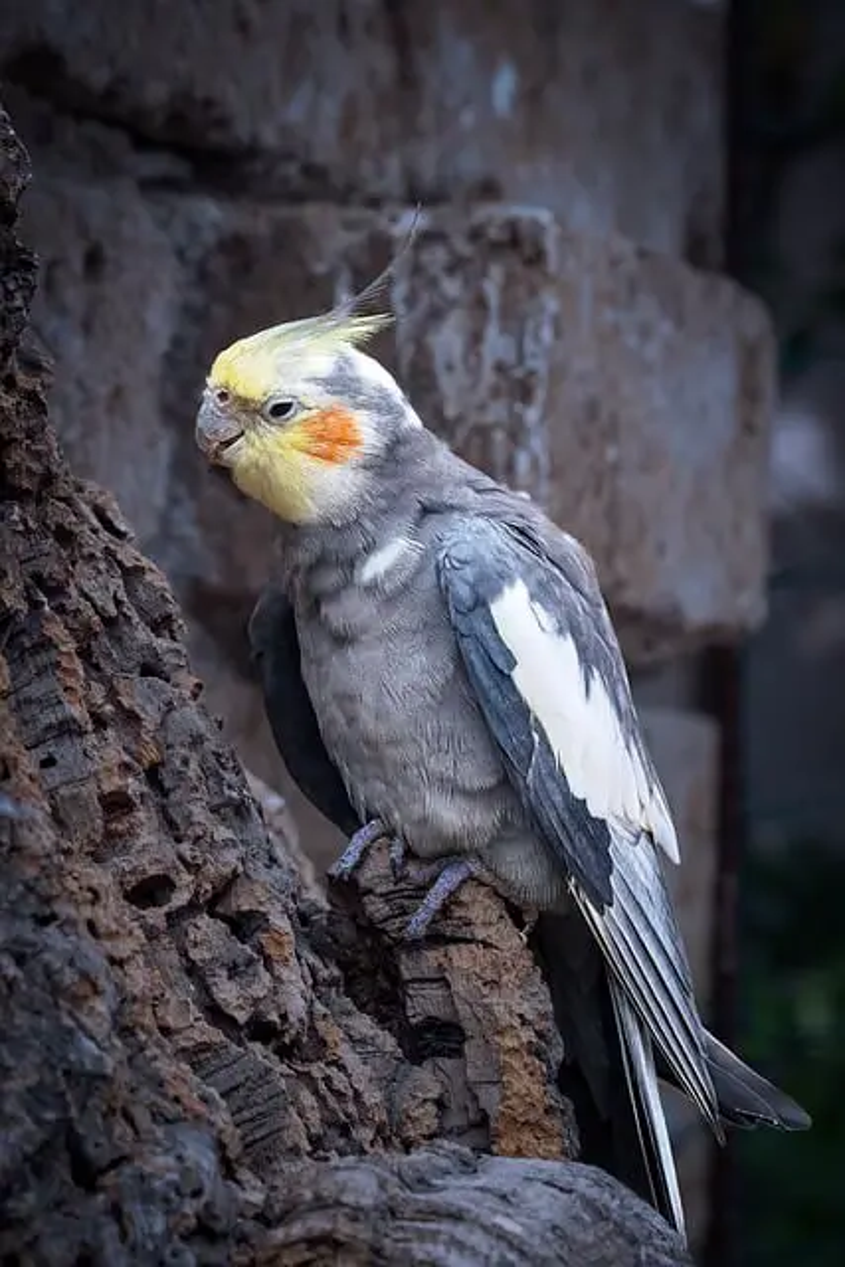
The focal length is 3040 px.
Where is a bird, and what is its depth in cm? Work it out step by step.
Pixel: (466, 707)
Edges: (260, 335), (719, 1135)
Apparent size = √((719 - 260)² + (1135 - 335)²) = 922 px
Real size ≈ 25.5 cm
Depth = focal length × real size / apparent size = 3040 × 25.5 / 922 = 84.1 cm
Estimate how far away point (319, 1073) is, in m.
0.733
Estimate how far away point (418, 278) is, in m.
0.931
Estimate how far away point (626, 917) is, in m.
0.817
